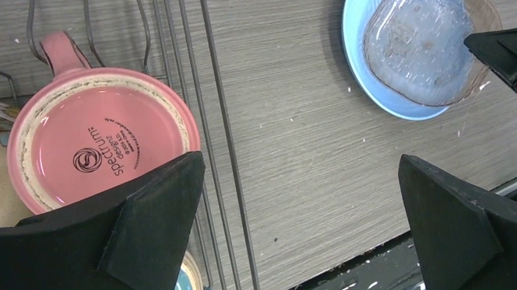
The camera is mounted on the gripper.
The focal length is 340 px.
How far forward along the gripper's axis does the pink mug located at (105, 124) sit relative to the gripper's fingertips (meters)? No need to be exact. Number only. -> 0.02
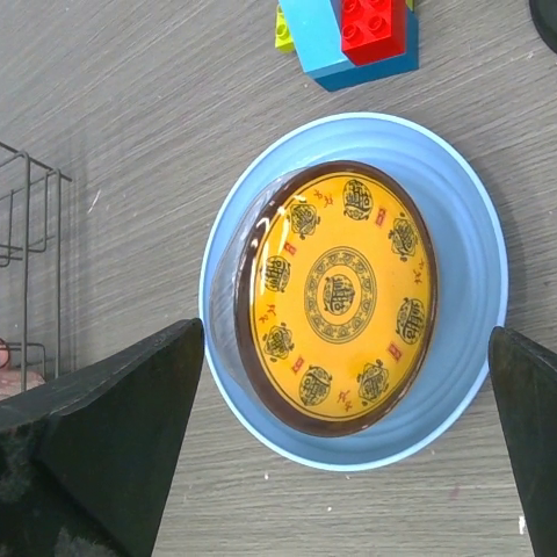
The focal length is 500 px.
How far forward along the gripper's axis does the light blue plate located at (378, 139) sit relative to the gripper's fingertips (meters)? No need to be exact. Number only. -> 0.16
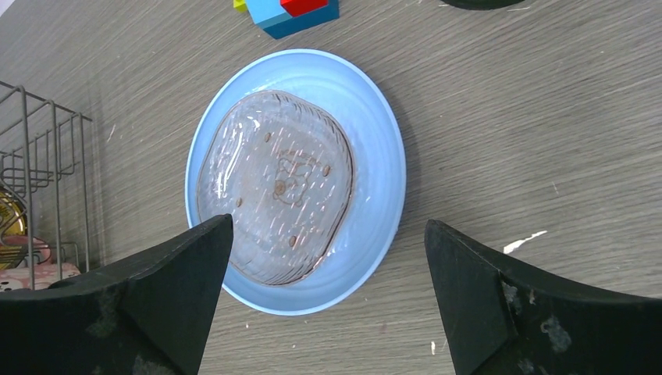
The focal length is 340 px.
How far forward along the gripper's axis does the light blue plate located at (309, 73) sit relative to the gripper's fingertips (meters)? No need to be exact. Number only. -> 0.15
